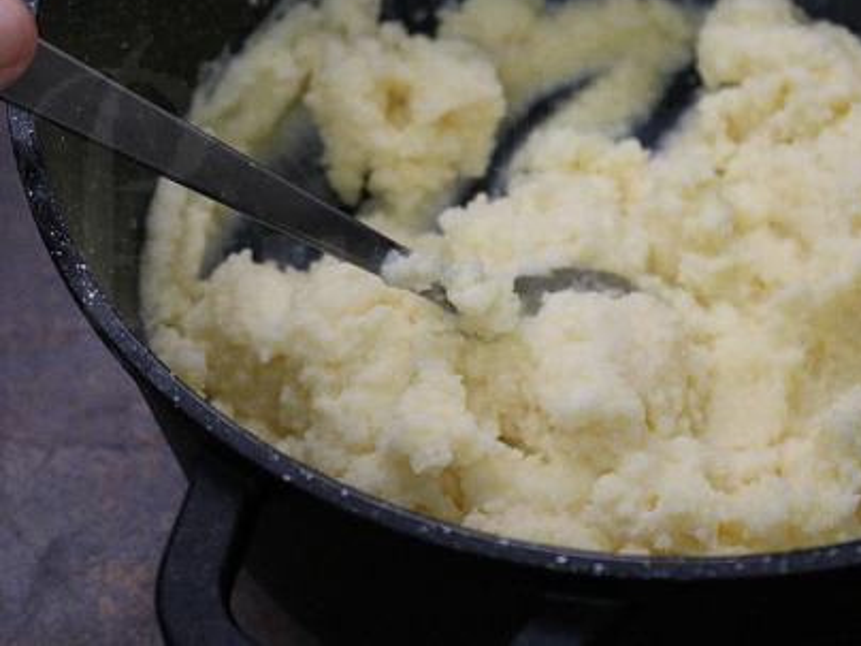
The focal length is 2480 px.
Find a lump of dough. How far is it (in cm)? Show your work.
Pixel: (403, 116)
Endpoints: (316, 122), (504, 111)
Size in pixels = √((504 − 316)² + (122 − 111)²) = 188 px
Actual size ≈ 4.0 cm
Depth = focal length × actual size ÷ size in pixels = 2480 × 4.0 ÷ 188 = 52.8 cm
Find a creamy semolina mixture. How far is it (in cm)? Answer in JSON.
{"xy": [740, 248], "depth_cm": 49.9}
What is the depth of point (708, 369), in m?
0.48
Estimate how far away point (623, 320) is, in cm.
47.4
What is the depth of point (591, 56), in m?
0.55
